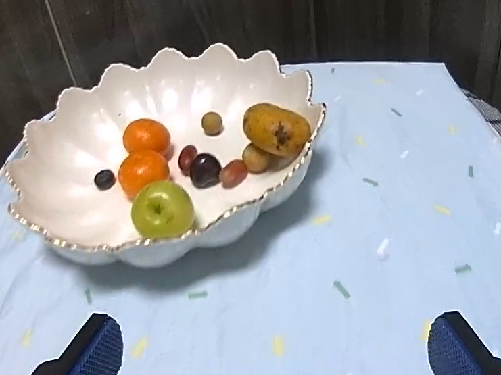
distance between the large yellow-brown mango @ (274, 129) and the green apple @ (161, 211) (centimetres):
11
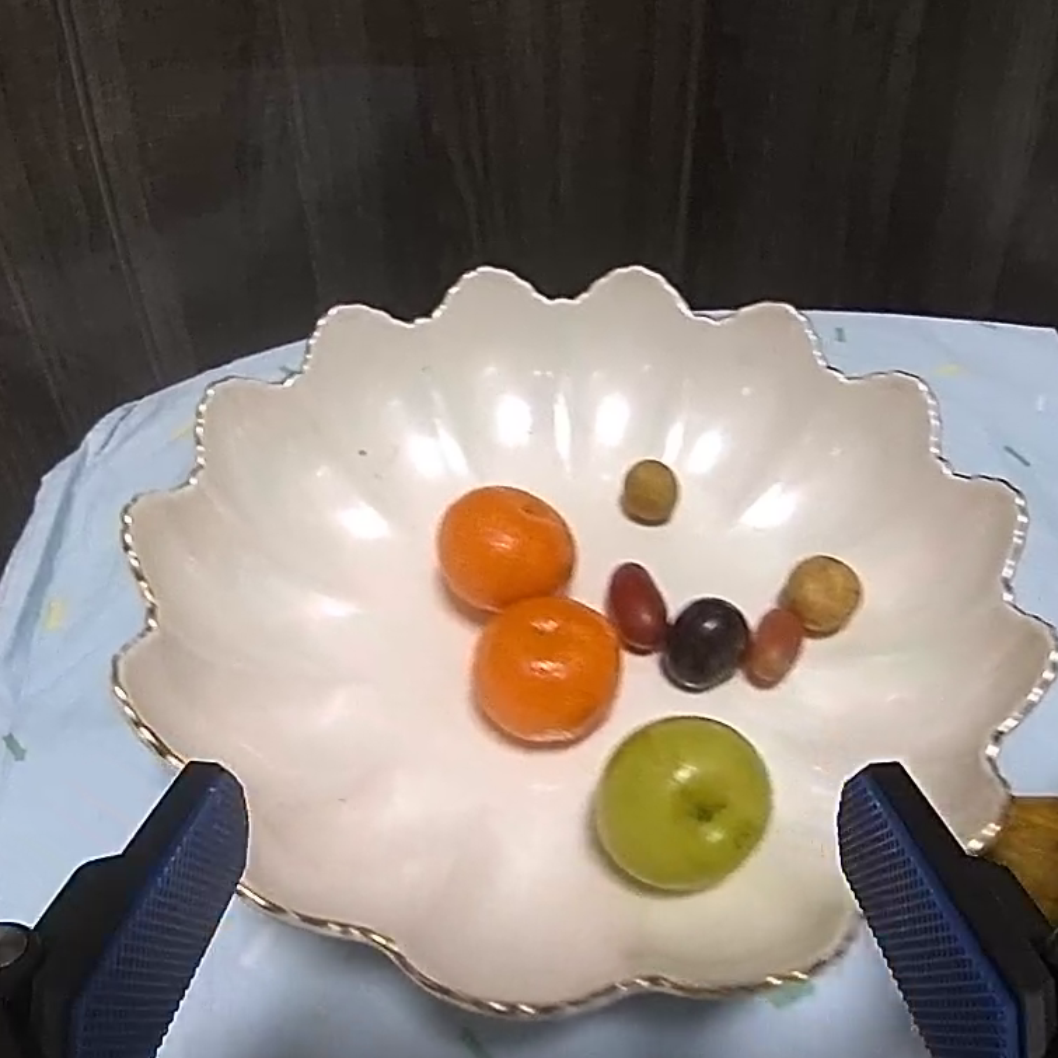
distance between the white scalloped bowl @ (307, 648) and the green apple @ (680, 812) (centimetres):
14
